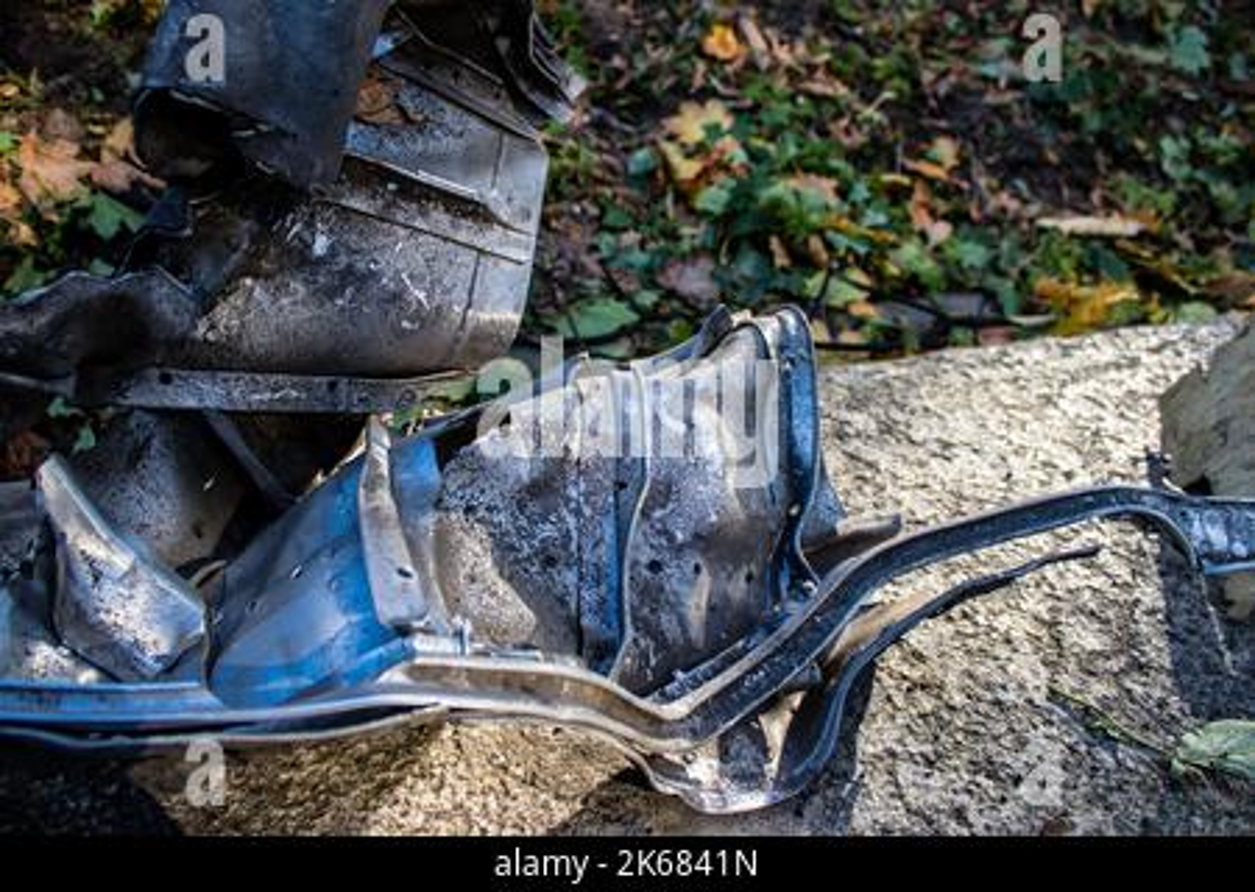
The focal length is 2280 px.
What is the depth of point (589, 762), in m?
1.59
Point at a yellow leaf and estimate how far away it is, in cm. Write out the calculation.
Position in the image: (1083, 302)
Endpoints: (1038, 296), (1139, 299)
Size in pixels = sqrt((1139 - 1038)^2 + (299 - 296)^2) = 101 px
Real size ≈ 10.6 cm
Depth = focal length * real size / size in pixels = 2280 * 10.6 / 101 = 239.3 cm
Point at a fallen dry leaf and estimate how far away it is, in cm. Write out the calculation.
Position in the image: (121, 163)
Endpoints: (115, 126), (126, 190)
Size in pixels = sqrt((126 - 115)^2 + (190 - 126)^2) = 65 px
Real size ≈ 6.3 cm
Depth = focal length * real size / size in pixels = 2280 * 6.3 / 65 = 221.0 cm
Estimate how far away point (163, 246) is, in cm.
155.6
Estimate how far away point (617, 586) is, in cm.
155.9
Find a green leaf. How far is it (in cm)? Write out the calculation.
Position in the image: (598, 319)
Endpoints: (553, 324), (637, 313)
Size in pixels = sqrt((637 - 553)^2 + (324 - 313)^2) = 85 px
Real size ≈ 8.5 cm
Depth = focal length * real size / size in pixels = 2280 * 8.5 / 85 = 228.0 cm
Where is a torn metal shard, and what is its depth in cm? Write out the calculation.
Position in the image: (112, 589)
Endpoints: (40, 469), (165, 670)
Size in pixels = sqrt((165 - 40)^2 + (670 - 469)^2) = 237 px
Real size ≈ 15.5 cm
Depth = focal length * real size / size in pixels = 2280 * 15.5 / 237 = 149.1 cm
